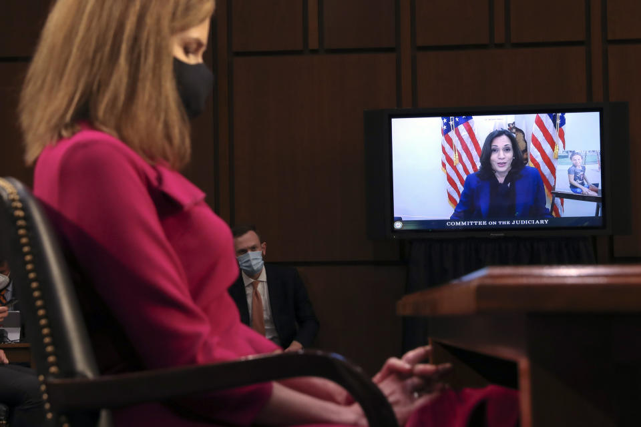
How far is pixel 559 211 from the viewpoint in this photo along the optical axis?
14.1ft

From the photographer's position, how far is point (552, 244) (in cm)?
437

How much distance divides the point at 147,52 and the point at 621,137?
3975 millimetres

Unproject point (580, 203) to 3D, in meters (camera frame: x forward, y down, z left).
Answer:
(4.29, -0.06, -1.58)

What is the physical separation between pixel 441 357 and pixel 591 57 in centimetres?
397

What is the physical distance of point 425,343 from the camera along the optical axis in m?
4.37

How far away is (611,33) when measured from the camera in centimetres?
461

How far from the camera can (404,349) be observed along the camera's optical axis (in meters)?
4.48

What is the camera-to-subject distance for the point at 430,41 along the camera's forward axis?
15.5 feet

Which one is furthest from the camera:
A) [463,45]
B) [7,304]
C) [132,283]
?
[463,45]

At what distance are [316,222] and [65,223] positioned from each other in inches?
156

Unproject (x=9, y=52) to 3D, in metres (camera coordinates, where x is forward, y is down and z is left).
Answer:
(4.87, -1.11, 2.14)

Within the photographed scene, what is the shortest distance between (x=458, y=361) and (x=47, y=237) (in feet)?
2.37

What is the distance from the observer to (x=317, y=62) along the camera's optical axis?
480 cm

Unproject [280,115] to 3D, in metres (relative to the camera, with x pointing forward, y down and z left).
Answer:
(4.80, -0.66, 0.27)

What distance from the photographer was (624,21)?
4602mm

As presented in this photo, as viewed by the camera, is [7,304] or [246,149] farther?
[246,149]

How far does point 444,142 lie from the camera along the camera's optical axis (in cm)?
437

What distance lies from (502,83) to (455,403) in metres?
4.09

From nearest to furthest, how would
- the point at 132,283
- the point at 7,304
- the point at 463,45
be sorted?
the point at 132,283, the point at 7,304, the point at 463,45

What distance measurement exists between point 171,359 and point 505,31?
437cm

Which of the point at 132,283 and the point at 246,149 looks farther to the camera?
the point at 246,149
